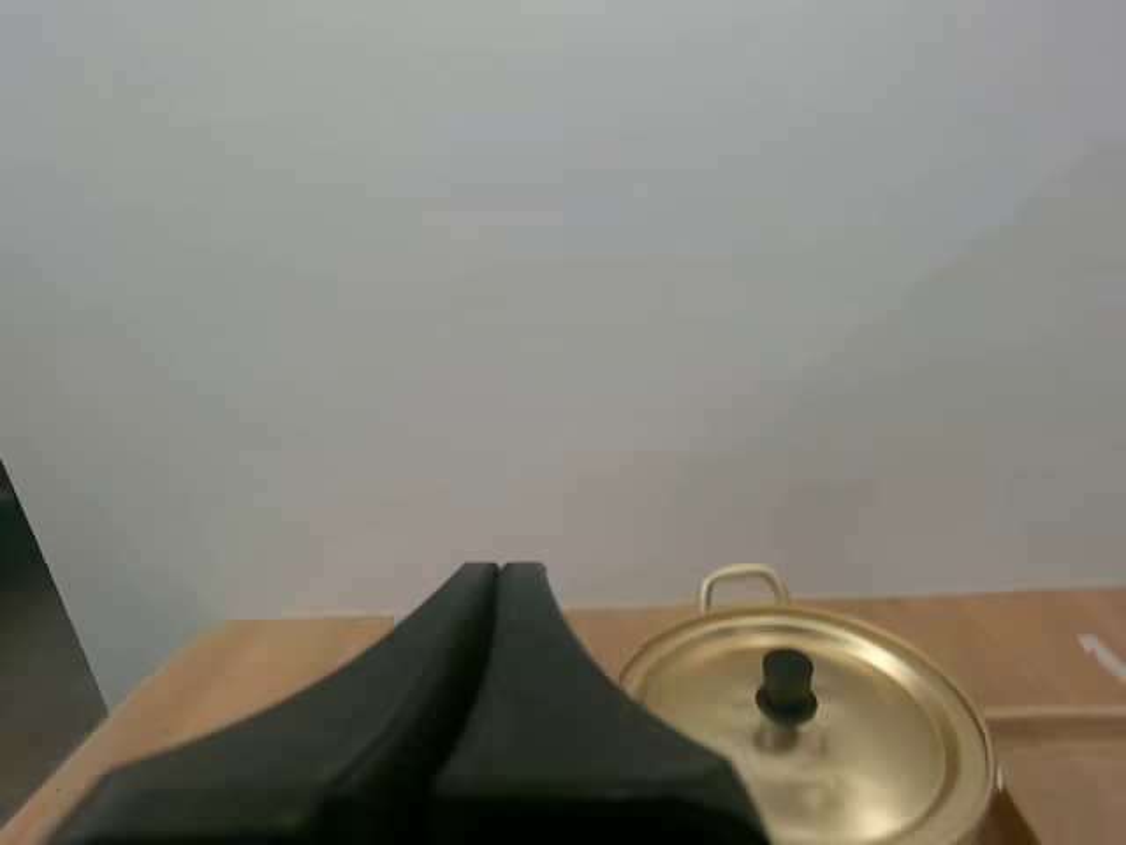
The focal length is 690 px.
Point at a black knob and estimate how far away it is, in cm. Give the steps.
Position in the image: (787, 703)
Edge pixels: (787, 648), (787, 726)
Size in the image = 726 - 648 = 78 px
Real size: about 3.4 cm
Distance = focal length * real size / size in the image = 690 * 3.4 / 78 = 30.1 cm
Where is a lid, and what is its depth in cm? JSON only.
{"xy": [854, 743], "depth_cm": 30.3}
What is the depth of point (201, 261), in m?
0.46
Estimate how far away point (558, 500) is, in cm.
51.9
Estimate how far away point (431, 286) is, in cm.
46.6
